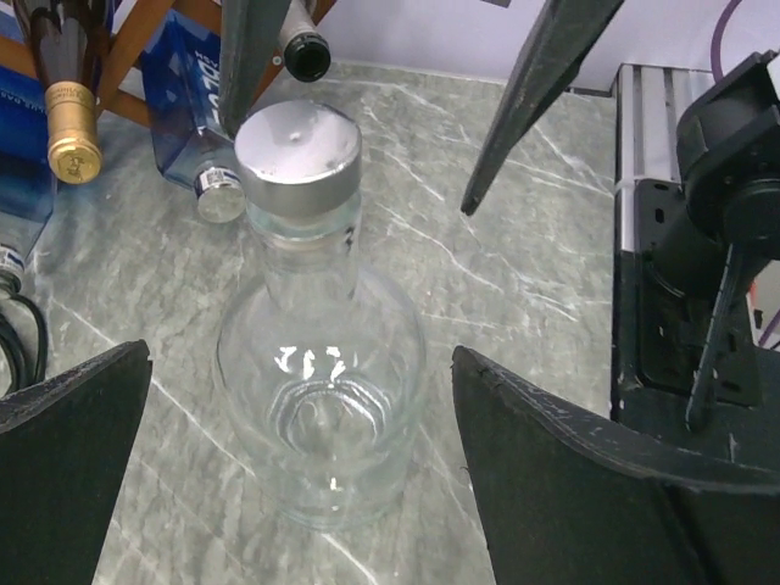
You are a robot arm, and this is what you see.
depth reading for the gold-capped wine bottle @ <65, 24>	36.1 centimetres
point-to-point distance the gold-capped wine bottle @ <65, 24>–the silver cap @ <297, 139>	32.1 centimetres
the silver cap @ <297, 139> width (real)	3.0 centimetres
